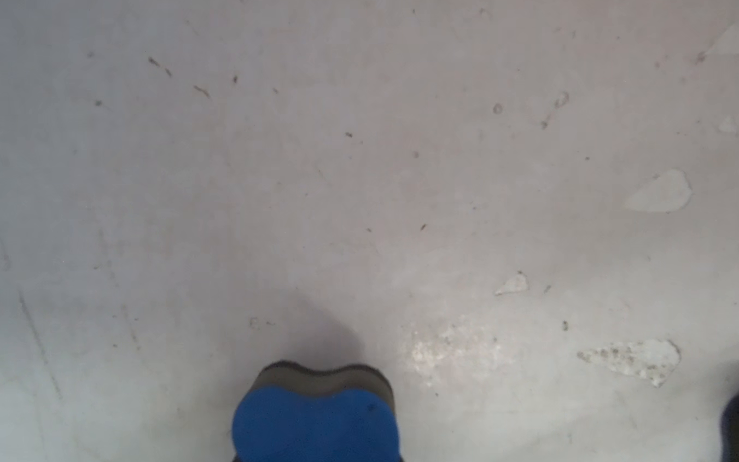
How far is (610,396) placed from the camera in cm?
12.1

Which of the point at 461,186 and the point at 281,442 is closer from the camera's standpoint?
the point at 281,442

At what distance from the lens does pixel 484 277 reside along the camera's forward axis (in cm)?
11.0

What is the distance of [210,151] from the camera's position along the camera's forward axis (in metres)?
0.095

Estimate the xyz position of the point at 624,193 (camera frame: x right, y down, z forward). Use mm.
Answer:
(70, -9, 113)

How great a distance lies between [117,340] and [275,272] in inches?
1.96

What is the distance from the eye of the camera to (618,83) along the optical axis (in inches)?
4.31

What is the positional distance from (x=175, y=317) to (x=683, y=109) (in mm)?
149

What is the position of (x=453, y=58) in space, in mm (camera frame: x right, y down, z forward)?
(21, -41, 102)

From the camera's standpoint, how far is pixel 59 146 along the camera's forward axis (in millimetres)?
89

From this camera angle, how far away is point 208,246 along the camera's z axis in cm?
9.8

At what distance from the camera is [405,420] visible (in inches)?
4.41

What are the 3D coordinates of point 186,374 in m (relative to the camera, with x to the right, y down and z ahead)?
(-0.054, 0.040, 0.100)

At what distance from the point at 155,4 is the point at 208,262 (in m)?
0.062

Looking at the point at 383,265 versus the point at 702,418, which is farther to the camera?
the point at 702,418

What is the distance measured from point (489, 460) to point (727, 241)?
91mm

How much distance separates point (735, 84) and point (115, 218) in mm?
170

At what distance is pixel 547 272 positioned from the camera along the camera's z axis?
113 millimetres

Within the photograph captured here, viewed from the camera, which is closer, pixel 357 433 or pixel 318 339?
pixel 357 433

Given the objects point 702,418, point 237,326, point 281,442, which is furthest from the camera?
point 702,418

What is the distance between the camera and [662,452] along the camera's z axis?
0.126 metres

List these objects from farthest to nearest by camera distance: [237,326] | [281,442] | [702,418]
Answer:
[702,418] → [237,326] → [281,442]

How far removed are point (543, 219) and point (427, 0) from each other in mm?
63
